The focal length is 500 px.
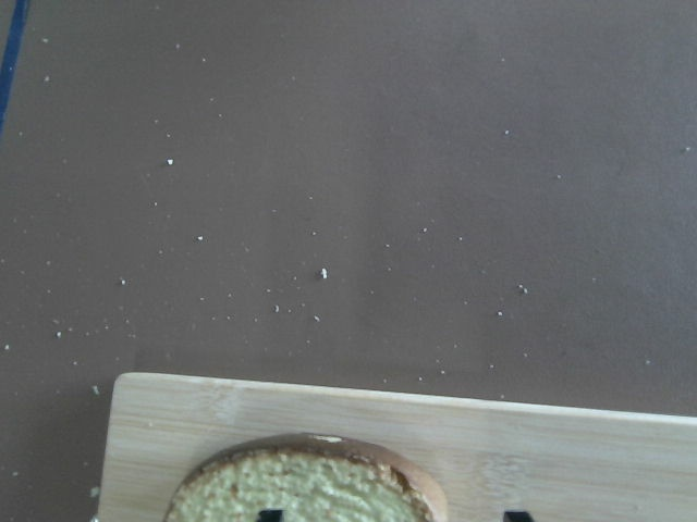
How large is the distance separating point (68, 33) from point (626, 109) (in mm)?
287

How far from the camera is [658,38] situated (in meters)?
0.21

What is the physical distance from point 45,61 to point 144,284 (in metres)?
0.14

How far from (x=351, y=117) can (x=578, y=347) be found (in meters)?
0.14

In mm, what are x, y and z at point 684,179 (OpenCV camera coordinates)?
(136, -32, 203)

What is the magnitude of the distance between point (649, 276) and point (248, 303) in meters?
0.17

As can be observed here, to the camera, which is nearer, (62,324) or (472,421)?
(472,421)

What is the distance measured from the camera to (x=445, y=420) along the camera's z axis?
19.2 cm

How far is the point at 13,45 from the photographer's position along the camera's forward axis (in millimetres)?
281

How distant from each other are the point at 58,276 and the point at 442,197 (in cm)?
19.4

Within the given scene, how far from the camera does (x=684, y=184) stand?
0.20 metres

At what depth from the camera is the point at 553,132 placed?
0.711 feet

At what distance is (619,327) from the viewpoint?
0.655ft

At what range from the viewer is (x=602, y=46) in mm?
218

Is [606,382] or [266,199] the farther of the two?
[266,199]

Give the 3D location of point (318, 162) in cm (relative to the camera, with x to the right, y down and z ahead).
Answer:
(-1.4, -4.5, 23.6)

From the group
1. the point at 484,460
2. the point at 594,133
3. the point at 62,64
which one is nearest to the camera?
the point at 484,460

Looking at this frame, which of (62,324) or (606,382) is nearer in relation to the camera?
(606,382)

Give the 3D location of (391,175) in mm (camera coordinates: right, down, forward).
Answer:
(19, -38, 228)

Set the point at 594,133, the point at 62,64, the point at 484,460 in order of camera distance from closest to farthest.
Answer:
the point at 484,460
the point at 594,133
the point at 62,64

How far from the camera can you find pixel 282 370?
223 millimetres

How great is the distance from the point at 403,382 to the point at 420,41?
0.16 meters

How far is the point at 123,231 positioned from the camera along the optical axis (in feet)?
0.82
